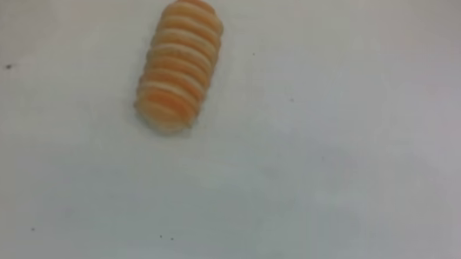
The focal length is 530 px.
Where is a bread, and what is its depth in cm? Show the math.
Position in the image: (177, 63)
Edges: (146, 55), (212, 76)
Size in the image = √((212 − 146)² + (76 − 55)²) = 69 px
True size ≈ 6.6 cm
Distance from the camera = focal length × true size / size in the image = 530 × 6.6 / 69 = 50.7 cm
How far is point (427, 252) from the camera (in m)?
0.47
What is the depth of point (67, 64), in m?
0.52
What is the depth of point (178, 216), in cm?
46.2
